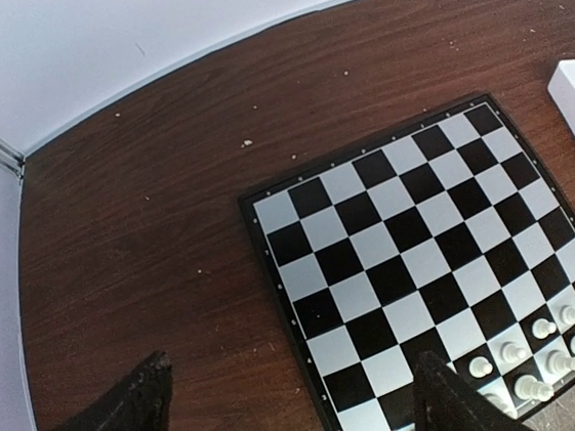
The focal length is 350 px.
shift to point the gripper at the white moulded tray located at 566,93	Right by 29.4 cm and up by 7.1 cm
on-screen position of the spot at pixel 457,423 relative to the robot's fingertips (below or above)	Below
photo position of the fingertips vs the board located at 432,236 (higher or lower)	Lower
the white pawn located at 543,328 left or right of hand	Right
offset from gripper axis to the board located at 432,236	Right by 11.3 cm and down by 5.4 cm
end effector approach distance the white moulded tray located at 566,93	24.0 cm
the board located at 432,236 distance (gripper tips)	20.8 cm
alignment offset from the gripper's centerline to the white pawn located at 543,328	Right by 19.9 cm and down by 9.6 cm
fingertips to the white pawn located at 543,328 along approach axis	8.6 cm
